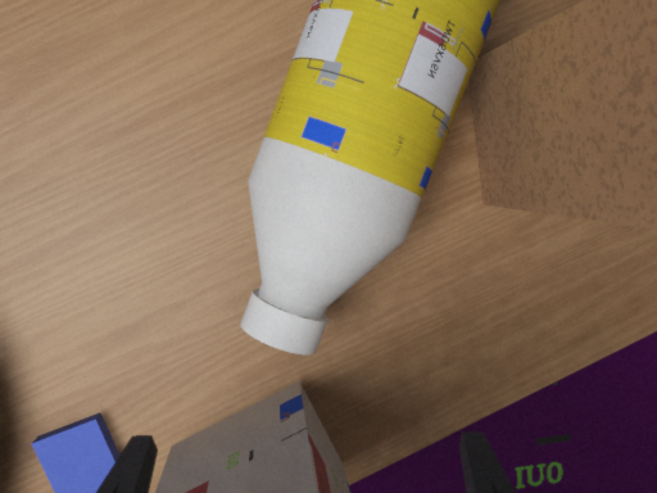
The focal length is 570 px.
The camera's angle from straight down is 10 deg.
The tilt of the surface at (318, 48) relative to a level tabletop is 51 deg.
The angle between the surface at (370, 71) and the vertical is 79 deg.
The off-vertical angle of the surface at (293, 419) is 0 deg.
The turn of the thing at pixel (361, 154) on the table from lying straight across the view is 69 deg.
